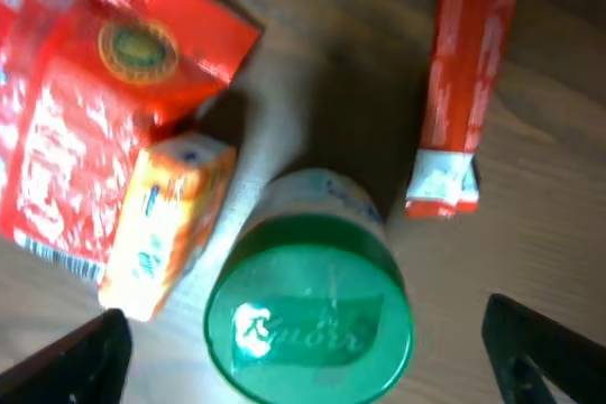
Is the red packet at (75, 124) in the direction the gripper goes when it moves right in the camera image?
No.

To correct an aim that landed on the red packet at (75, 124) when the green lid was the target, which way in the image should it move, left or right?
Right.

